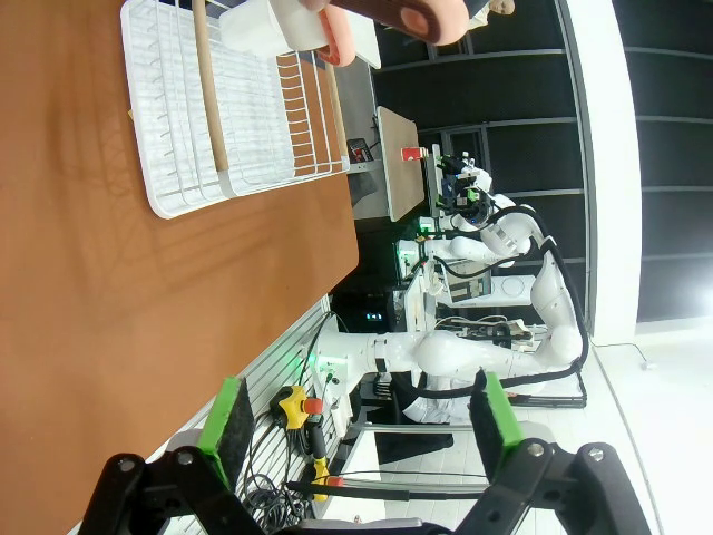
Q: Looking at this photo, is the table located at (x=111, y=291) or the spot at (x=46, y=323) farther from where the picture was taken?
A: table located at (x=111, y=291)
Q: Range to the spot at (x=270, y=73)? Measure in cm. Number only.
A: 75.7
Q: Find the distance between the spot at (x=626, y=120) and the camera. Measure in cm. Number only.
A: 371.9
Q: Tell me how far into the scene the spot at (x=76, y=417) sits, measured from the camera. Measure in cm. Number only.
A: 33.2
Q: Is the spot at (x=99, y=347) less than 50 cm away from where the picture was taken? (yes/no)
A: Yes.
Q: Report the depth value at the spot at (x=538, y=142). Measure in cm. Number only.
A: 432.5
